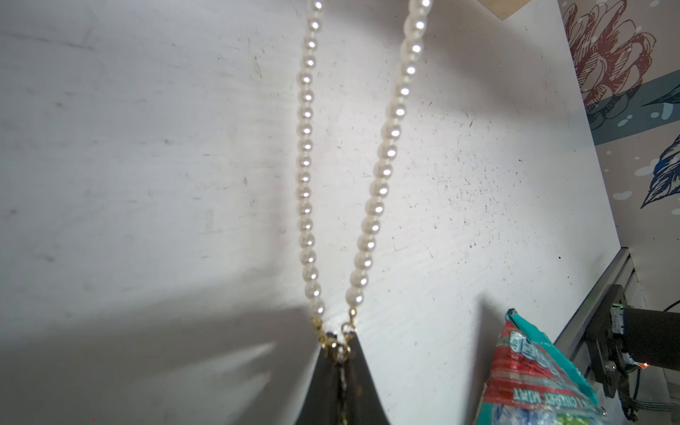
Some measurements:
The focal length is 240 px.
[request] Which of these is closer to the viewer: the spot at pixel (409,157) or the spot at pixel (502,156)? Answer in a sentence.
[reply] Of the spot at pixel (409,157) and the spot at pixel (502,156), nearest the camera position is the spot at pixel (409,157).
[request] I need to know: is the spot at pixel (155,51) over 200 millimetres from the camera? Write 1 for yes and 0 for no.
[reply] 0
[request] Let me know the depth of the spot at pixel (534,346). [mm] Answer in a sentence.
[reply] From the lens, the spot at pixel (534,346) is about 155 millimetres away.
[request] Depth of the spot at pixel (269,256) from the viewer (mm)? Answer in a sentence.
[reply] The distance between the lens and the spot at pixel (269,256) is 97 millimetres.
